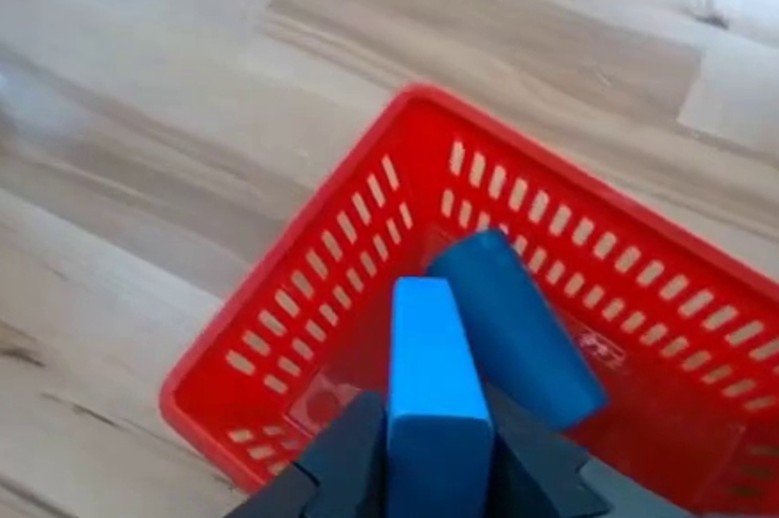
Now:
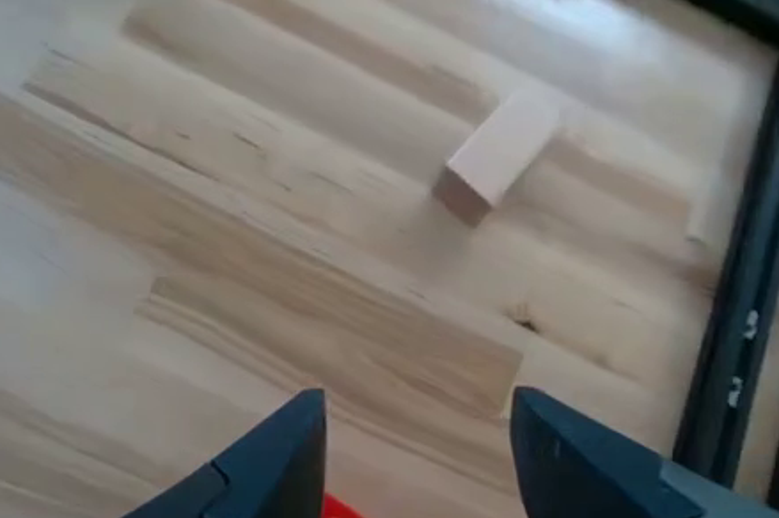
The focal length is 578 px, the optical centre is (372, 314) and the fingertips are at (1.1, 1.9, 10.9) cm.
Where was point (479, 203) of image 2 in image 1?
out of view
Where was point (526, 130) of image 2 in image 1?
out of view
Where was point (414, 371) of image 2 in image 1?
[562, 76]
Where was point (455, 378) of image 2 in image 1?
[614, 82]
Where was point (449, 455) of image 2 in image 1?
[606, 163]
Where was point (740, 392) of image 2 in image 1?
out of view
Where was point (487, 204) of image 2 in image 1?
out of view
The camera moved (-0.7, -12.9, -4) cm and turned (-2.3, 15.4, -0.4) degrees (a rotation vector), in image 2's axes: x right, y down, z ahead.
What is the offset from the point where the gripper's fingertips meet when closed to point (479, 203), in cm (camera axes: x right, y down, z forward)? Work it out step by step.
Same point in image 1: out of view, so can't triangulate
Estimated depth ≈ 26.8 cm
Right of the camera = (x − centre x) × depth / focal length = (479 − 372) × 26.8 / 578 = 5.0 cm
Down from the camera = (y − centre y) × depth / focal length = (203 − 314) × 26.8 / 578 = -5.1 cm
Offset = (right, down, depth) − fingertips = (5.0, -5.1, 26.8) − (1.1, 1.9, 10.9) = (3.9, -7.0, 15.9) cm
Between the fingers? no
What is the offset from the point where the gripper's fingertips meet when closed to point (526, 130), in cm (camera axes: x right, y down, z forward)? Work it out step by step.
Same point in image 1: out of view, so can't triangulate
Estimated depth ≈ 27.4 cm
Right of the camera = (x − centre x) × depth / focal length = (526 − 372) × 27.4 / 578 = 7.3 cm
Down from the camera = (y − centre y) × depth / focal length = (130 − 314) × 27.4 / 578 = -8.7 cm
Offset = (right, down, depth) − fingertips = (7.3, -8.7, 27.4) − (1.1, 1.9, 10.9) = (6.2, -10.6, 16.5) cm
Between the fingers? no
